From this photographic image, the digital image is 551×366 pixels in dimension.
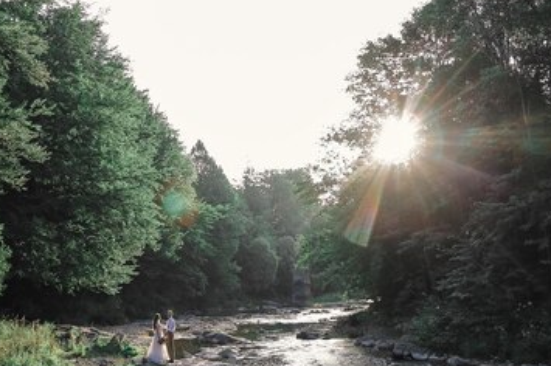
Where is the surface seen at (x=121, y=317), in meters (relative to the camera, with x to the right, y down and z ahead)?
(-11.36, 9.95, 41.30)

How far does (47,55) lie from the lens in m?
28.8

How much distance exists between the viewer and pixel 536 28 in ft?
87.3

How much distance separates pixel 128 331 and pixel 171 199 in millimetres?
17954

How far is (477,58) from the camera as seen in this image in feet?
109

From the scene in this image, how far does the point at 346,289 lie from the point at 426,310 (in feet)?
54.1

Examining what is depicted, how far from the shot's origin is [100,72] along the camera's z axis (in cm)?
3241

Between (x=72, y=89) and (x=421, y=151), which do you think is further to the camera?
(x=421, y=151)

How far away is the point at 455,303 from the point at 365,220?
9.79m

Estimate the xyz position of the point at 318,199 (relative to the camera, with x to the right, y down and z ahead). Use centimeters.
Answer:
(315, 118, 3994)

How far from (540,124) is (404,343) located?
12038 mm

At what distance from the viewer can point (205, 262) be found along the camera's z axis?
6299 centimetres

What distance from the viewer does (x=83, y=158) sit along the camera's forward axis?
27.7 m

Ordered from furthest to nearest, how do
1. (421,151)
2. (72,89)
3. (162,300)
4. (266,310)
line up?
(266,310)
(162,300)
(421,151)
(72,89)

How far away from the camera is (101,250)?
2785 centimetres

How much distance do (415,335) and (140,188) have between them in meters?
16.3

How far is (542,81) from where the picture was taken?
31.1 m

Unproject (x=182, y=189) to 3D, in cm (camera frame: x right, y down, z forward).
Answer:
(-849, 64, 5094)

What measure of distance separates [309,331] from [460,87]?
58.9ft

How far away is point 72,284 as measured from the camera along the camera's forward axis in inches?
1064

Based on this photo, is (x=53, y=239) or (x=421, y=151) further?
(x=421, y=151)

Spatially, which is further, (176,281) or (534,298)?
(176,281)

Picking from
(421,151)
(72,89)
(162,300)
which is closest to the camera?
(72,89)
